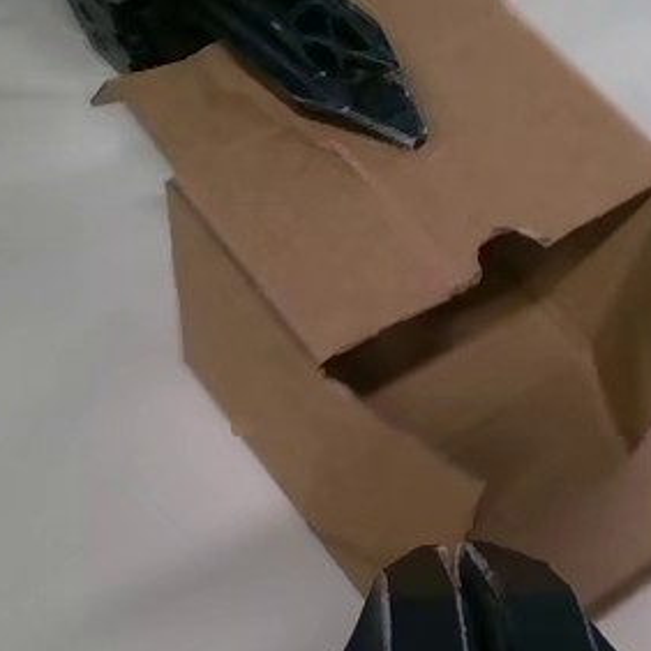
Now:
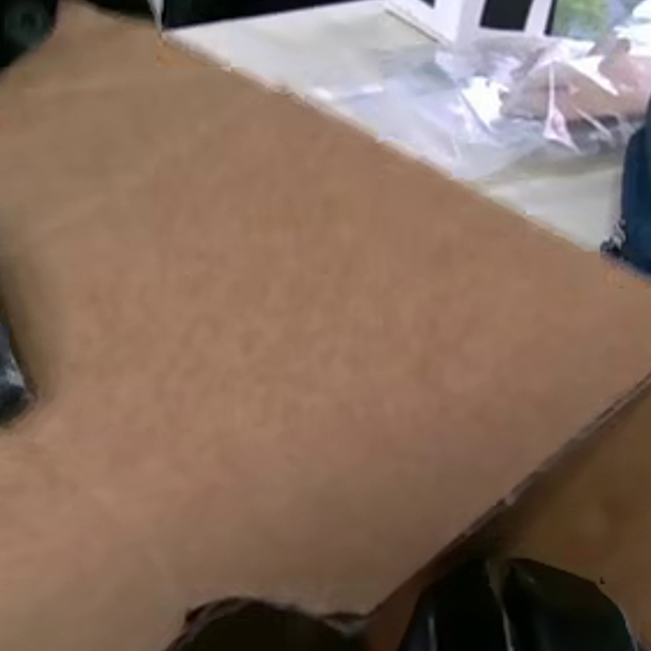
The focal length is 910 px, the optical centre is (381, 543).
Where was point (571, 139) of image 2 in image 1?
out of view
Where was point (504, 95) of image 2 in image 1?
out of view
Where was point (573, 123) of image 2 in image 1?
out of view
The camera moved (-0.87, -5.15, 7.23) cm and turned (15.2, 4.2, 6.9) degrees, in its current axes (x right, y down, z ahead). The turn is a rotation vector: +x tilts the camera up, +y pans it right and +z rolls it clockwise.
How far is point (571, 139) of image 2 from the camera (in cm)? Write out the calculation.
Same point in image 1: out of view, so can't triangulate
Depth ≈ 45.4 cm
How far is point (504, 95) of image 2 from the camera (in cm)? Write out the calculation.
Same point in image 1: out of view, so can't triangulate
Depth ≈ 45.2 cm
